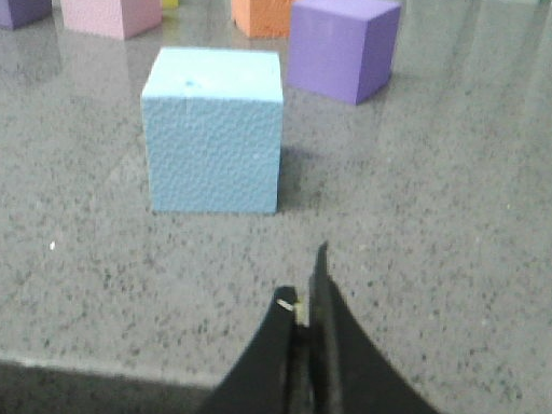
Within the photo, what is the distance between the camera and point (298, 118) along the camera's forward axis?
1.151 ft

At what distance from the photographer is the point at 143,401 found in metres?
0.188

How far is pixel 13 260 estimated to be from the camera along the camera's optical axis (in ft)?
0.737

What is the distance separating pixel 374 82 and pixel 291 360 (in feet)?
1.092

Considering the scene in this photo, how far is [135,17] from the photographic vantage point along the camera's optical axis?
464mm

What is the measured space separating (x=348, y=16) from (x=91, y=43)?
22.7 cm

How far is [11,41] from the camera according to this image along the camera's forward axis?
438 millimetres

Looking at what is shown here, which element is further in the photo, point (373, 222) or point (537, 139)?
point (537, 139)

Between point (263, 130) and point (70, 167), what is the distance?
0.377 ft

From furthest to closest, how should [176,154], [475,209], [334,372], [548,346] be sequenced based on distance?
1. [475,209]
2. [176,154]
3. [548,346]
4. [334,372]

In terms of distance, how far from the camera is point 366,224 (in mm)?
257

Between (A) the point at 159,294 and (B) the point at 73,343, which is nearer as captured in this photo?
(B) the point at 73,343

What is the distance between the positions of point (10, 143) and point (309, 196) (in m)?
0.170

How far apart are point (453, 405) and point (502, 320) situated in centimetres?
4.9

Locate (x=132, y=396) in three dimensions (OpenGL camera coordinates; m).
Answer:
(-0.049, -0.064, -0.187)

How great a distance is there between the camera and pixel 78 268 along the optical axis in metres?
0.222

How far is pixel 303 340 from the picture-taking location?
99 mm

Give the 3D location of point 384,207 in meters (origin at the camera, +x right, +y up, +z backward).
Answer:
(0.055, 0.000, -0.270)

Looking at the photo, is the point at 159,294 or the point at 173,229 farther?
the point at 173,229

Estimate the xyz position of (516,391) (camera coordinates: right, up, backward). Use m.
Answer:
(0.082, -0.063, -0.183)

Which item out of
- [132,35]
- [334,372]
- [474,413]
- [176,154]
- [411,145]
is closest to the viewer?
[334,372]

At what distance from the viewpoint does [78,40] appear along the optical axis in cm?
45.2

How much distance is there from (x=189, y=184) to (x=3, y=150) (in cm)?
11.9
